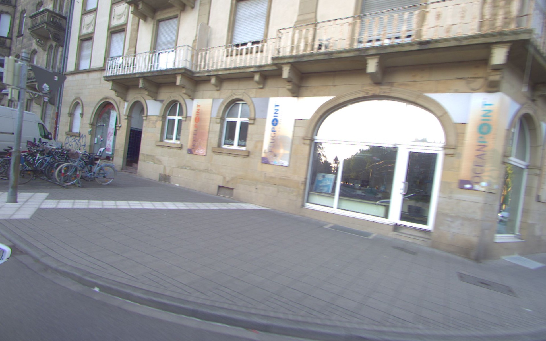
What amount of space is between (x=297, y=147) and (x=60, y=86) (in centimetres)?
657

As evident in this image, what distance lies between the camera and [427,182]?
24.1 feet

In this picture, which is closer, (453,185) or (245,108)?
(453,185)

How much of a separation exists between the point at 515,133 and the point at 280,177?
6.73m

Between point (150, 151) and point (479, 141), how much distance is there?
12.5 metres

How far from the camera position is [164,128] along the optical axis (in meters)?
12.9

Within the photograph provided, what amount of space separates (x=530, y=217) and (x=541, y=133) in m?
2.37

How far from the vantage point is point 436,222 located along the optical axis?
6.93 meters

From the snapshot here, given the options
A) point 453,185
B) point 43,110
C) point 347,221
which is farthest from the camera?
point 43,110

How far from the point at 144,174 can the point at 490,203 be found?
1321 cm

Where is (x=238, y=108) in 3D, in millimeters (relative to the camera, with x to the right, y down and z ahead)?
(-1366, -2571, 10810)

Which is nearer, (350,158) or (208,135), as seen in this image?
(208,135)

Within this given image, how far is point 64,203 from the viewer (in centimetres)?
679

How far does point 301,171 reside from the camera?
29.4 ft

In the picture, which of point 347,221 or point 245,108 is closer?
point 347,221

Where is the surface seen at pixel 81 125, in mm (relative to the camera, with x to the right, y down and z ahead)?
(-11572, -3046, 16865)

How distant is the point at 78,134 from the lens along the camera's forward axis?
16.9m

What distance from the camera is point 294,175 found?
29.8ft

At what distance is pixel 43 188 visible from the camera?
825cm

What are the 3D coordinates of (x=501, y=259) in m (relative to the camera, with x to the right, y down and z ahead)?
(5.85, 2.01, 7.21)

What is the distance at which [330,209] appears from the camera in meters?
8.65

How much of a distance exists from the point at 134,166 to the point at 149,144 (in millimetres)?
2331

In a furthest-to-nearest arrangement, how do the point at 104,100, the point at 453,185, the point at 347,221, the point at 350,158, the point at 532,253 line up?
1. the point at 104,100
2. the point at 350,158
3. the point at 532,253
4. the point at 347,221
5. the point at 453,185
